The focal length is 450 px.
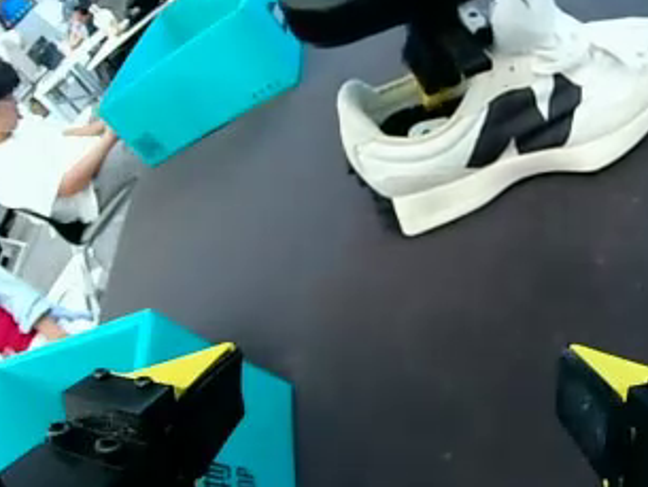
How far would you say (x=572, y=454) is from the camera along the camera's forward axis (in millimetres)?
213

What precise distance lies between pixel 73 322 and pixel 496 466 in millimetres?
1263

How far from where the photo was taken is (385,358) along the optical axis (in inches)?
12.44

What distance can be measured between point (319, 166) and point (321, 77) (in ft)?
0.562

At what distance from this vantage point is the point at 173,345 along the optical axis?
0.258 metres

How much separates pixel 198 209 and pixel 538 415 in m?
0.456

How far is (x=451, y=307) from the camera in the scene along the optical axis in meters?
0.308

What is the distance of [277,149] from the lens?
531 millimetres

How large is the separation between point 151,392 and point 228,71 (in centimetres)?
56.5

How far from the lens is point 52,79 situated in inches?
122.80

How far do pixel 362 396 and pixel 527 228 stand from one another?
0.562 ft

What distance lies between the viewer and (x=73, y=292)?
7.807 feet

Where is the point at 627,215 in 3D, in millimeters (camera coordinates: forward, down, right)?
(261, -14, 209)

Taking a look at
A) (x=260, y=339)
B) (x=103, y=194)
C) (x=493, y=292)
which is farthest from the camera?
(x=103, y=194)

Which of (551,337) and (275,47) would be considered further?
(275,47)

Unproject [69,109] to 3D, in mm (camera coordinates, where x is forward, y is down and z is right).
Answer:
(3826, -1202, -2597)

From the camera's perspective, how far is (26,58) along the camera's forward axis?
14.428ft

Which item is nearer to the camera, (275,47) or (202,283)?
(202,283)

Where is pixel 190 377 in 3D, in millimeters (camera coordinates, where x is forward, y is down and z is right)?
(98, 31, -32)

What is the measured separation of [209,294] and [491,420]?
308 millimetres

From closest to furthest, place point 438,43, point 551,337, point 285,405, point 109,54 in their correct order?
point 438,43 → point 551,337 → point 285,405 → point 109,54

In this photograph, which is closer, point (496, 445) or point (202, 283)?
point (496, 445)

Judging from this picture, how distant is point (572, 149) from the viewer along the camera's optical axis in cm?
28.0
